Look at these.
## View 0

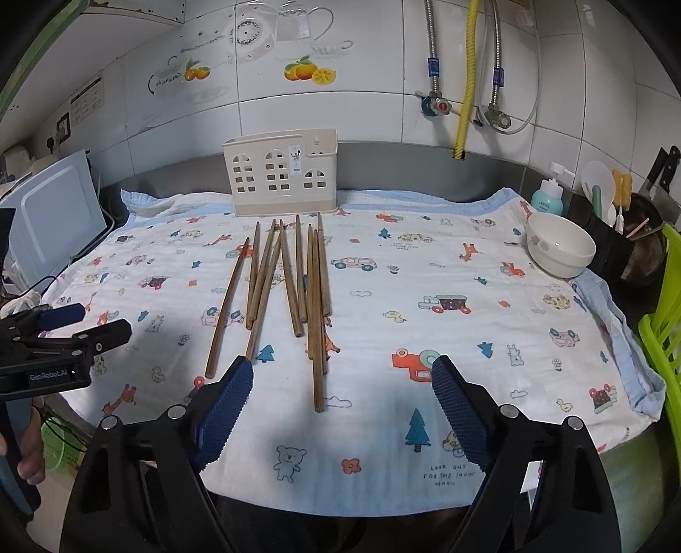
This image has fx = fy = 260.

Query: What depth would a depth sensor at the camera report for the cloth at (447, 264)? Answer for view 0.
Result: 321 millimeters.
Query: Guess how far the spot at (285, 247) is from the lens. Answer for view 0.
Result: 350 millimeters.
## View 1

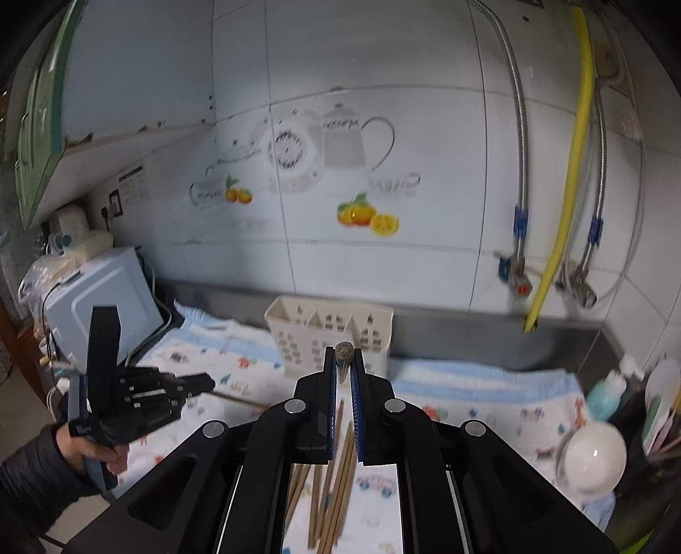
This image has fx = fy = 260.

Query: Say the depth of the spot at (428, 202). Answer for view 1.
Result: 359 millimeters.
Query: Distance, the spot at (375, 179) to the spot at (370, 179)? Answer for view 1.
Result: 7 millimeters.
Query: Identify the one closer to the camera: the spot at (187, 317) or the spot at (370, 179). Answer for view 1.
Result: The spot at (370, 179).
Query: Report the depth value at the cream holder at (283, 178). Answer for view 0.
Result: 404 millimeters.
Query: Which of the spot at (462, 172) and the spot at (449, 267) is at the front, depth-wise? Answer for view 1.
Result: The spot at (462, 172).
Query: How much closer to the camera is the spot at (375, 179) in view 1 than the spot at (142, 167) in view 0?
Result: 105 millimeters.
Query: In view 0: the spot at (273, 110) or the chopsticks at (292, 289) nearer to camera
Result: The chopsticks at (292, 289).
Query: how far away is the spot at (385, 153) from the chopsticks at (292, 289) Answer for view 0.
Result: 357 millimeters.
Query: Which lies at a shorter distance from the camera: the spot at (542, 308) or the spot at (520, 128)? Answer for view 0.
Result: The spot at (542, 308).
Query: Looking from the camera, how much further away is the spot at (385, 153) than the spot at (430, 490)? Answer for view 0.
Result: 340 millimeters.
